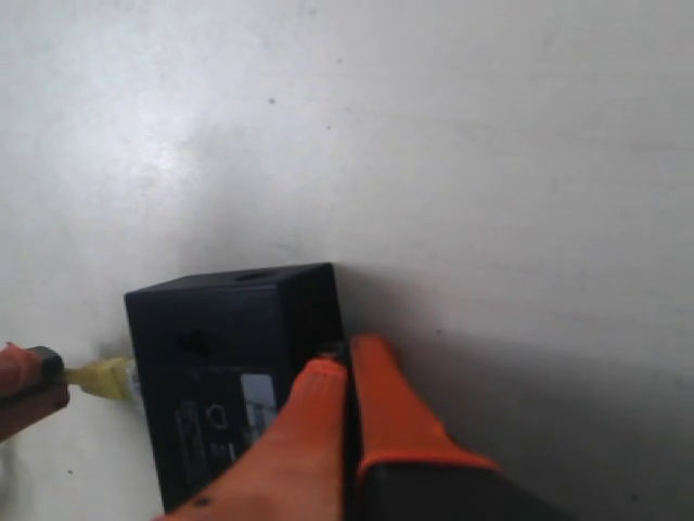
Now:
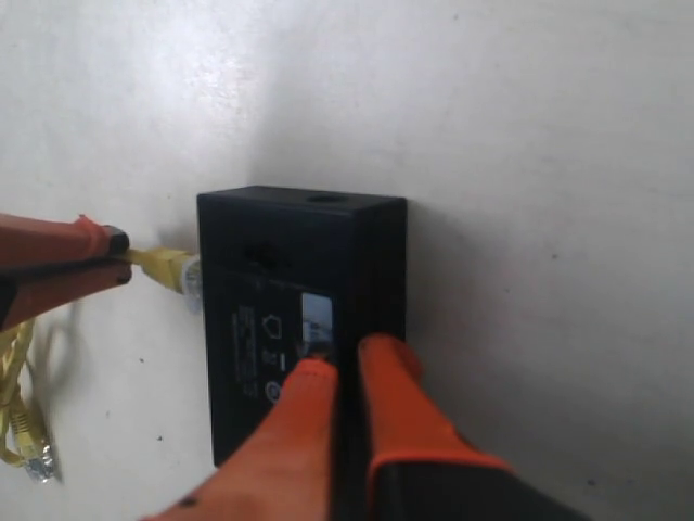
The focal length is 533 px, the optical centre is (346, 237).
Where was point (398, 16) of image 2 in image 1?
[280, 126]
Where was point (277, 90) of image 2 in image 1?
[180, 195]
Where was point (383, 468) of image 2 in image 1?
on the gripper
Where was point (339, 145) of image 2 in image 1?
[242, 242]
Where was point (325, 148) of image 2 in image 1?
[230, 245]
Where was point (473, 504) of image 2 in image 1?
on the gripper
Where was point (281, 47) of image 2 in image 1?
[180, 156]
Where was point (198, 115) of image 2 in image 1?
[109, 221]
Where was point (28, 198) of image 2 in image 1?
out of view
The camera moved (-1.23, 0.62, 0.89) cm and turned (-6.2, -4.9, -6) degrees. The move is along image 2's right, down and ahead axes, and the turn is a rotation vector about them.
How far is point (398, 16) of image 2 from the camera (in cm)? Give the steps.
Same point in image 1: (280, 126)
Lens distortion: small
With the camera's turn undone = (280, 126) rotated by (6.2, 4.9, 6) degrees = (340, 61)
Disparity in x = 340 - 398 = -58 px
Pixels from centre = 340 - 346 = -6 px
Depth = (focal length * move right - pixels from centre * move ahead) / disparity = (533 * (-1.23) - (-6) * 0.89) / (-58) = (-655.59 - (-5.34)) / (-58) = -650.25 / (-58) = 11.2 cm
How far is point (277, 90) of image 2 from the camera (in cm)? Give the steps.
Same point in image 1: (180, 195)
Lens distortion: small
With the camera's turn undone = (180, 195) rotated by (6.2, 4.9, 6) degrees = (235, 123)
Disparity in x = 235 - 277 = -42 px
Pixels from centre = 235 - 346 = -111 px
Depth = (focal length * move right - pixels from centre * move ahead) / disparity = (533 * (-1.23) - (-111) * 0.89) / (-42) = (-655.59 - (-98.79)) / (-42) = -556.8 / (-42) = 13.3 cm
